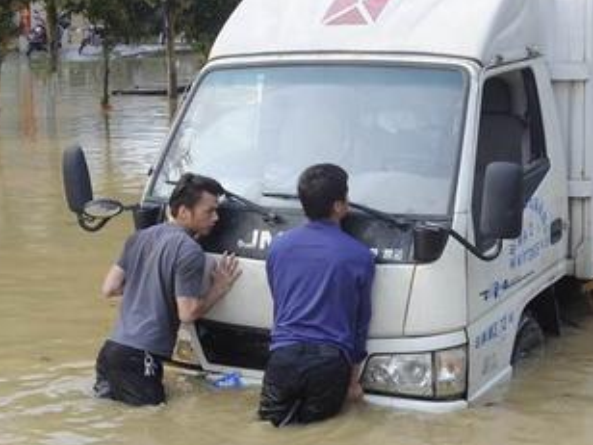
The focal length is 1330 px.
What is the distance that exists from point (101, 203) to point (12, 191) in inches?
320

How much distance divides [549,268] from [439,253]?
5.42 ft

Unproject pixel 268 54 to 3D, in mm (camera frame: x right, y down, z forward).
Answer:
(-150, -896, 7113)

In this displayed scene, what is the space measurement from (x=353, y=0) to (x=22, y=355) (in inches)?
121

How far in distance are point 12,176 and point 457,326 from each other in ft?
34.7

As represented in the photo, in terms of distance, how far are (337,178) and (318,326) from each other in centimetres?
70

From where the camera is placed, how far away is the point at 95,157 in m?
18.0

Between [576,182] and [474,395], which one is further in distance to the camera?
[576,182]

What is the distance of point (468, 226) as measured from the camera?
6.40 meters

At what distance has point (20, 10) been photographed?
20.6 metres

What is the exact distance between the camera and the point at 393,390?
644 centimetres

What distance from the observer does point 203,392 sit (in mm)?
7128

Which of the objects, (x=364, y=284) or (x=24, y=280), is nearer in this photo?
(x=364, y=284)

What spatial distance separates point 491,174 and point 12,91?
25.1 meters

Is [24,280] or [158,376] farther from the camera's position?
[24,280]

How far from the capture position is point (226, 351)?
685 cm

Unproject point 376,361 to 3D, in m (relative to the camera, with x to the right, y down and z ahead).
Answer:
(0.39, 0.67, 6.46)

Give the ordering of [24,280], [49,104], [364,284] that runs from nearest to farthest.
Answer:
1. [364,284]
2. [24,280]
3. [49,104]

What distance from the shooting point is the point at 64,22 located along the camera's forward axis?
25.8 metres

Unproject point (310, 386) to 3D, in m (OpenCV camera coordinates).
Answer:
(0.07, 0.78, 6.32)

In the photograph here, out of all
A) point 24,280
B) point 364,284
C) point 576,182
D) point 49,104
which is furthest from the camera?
point 49,104

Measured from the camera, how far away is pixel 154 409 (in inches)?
273

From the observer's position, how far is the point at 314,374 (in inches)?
247
